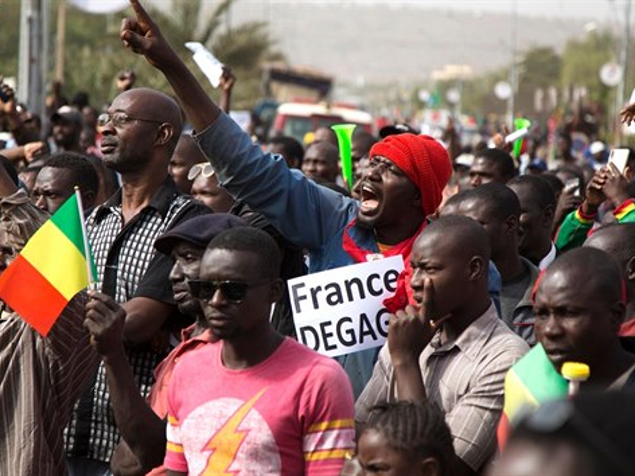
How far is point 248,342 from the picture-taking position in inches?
339

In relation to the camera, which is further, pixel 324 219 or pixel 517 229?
pixel 517 229

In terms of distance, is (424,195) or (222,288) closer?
(222,288)

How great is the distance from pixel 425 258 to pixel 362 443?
1.99 meters

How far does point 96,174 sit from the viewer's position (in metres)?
13.8

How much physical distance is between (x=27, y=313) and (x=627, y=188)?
26.9 feet

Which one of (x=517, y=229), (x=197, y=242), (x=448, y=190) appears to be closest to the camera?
(x=197, y=242)

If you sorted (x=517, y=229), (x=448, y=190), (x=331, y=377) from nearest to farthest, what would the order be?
(x=331, y=377), (x=517, y=229), (x=448, y=190)

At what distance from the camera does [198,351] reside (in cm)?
899

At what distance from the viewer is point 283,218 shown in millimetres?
10648

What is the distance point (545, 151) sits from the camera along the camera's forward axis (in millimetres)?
58458

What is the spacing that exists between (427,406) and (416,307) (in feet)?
4.75

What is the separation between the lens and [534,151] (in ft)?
122

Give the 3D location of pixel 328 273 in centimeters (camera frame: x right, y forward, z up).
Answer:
(4, 1011, -12)

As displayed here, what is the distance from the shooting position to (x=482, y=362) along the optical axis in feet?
29.0

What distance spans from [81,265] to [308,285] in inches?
33.9

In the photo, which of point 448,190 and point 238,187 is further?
point 448,190

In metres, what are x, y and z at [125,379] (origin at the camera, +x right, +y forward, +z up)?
(-0.58, 9.06, -0.43)

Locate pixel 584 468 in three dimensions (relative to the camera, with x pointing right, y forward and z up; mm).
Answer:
(324, 3615, -280)

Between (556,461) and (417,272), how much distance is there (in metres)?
5.70

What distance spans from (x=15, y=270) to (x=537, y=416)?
595 centimetres

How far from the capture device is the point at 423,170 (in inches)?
438

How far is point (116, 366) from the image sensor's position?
9.04 metres
